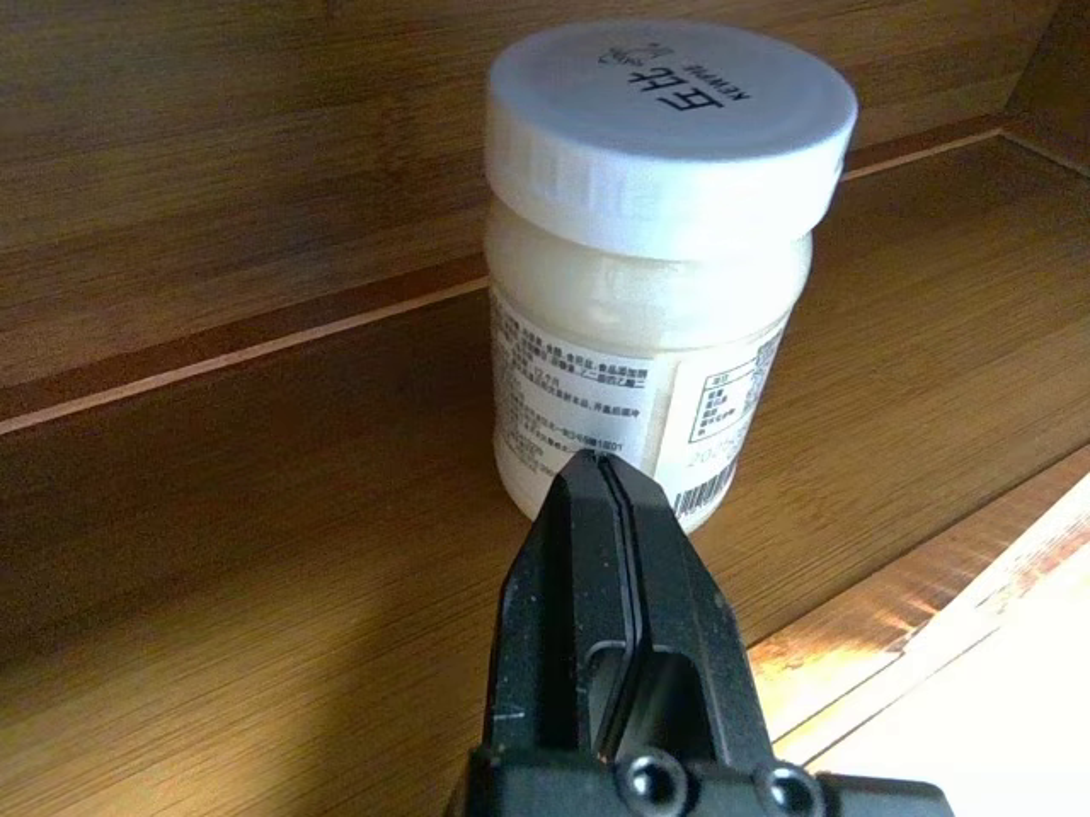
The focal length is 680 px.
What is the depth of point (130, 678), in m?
0.136
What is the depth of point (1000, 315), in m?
0.228
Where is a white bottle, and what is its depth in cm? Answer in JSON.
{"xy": [665, 157], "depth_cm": 8.9}
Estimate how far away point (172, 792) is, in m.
0.121
